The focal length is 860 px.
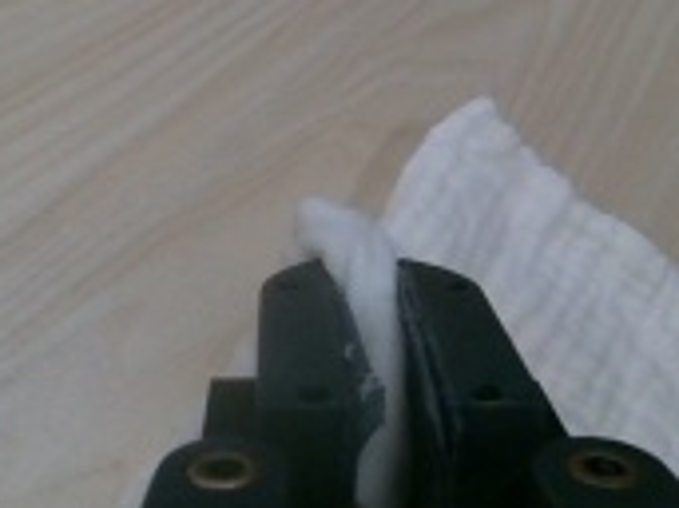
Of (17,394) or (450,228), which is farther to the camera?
(450,228)

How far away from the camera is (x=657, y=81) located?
31.7cm

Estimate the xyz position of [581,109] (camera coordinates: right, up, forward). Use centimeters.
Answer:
(7.9, 4.8, 29.2)

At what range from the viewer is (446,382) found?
82mm

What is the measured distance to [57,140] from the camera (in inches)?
8.18

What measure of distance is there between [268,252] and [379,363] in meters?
0.118

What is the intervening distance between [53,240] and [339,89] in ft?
0.329

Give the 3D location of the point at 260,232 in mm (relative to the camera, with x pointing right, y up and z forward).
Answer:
(-20, 5, 215)

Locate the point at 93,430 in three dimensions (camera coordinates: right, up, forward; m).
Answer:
(-0.050, -0.036, 0.172)

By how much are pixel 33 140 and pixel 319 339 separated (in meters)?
0.141

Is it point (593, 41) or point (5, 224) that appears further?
point (593, 41)

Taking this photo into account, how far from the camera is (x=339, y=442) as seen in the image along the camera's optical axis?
78 millimetres

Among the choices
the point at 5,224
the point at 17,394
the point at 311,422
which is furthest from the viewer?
the point at 5,224

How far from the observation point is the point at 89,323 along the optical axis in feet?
0.606

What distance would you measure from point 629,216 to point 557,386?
0.257ft

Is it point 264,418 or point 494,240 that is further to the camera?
point 494,240

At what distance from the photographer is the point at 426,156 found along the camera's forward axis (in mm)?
234

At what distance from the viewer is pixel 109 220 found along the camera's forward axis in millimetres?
201

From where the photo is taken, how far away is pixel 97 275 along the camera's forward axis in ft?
0.628

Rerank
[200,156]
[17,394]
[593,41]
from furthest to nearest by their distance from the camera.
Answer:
1. [593,41]
2. [200,156]
3. [17,394]

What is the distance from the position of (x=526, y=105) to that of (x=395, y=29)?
4.8 cm

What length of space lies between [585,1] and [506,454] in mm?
287

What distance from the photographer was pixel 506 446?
0.078 m
